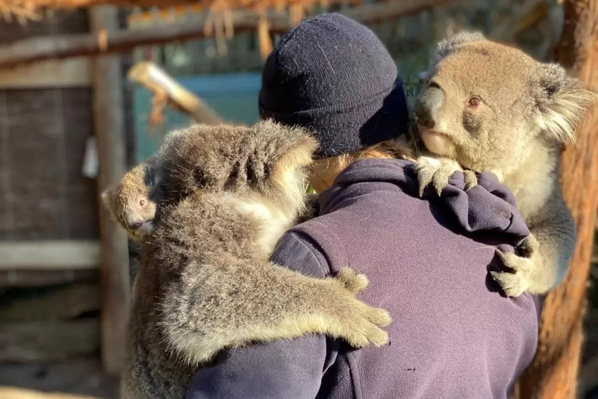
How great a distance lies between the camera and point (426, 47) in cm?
452

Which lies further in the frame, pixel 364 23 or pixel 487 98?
pixel 364 23

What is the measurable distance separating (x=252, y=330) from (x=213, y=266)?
174mm

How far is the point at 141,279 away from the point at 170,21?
3519mm

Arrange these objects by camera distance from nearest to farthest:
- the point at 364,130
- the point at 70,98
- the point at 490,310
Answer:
the point at 490,310
the point at 364,130
the point at 70,98

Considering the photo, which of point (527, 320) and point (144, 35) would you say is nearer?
point (527, 320)

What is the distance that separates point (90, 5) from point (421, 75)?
6.97 ft

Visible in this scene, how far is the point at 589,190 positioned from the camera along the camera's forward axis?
2.23m

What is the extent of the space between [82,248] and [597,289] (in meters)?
4.28

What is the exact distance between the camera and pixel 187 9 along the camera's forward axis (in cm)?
420

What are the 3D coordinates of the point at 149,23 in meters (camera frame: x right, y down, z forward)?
(-1.21, -1.43, 4.71)

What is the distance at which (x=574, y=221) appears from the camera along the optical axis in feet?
6.99

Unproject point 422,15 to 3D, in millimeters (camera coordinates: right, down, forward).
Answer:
(982, -1461, 4598)

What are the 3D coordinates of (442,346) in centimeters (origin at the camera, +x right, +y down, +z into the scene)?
(28, 28, 112)

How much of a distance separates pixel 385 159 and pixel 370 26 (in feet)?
11.3

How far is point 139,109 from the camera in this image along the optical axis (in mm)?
4973

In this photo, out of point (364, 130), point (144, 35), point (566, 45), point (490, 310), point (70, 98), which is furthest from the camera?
point (70, 98)

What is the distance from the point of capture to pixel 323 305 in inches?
46.6

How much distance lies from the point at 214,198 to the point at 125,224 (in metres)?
0.31

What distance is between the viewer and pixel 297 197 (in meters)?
1.41

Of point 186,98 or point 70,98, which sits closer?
point 186,98

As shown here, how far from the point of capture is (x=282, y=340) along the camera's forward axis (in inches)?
43.6

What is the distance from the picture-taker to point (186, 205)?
52.2 inches
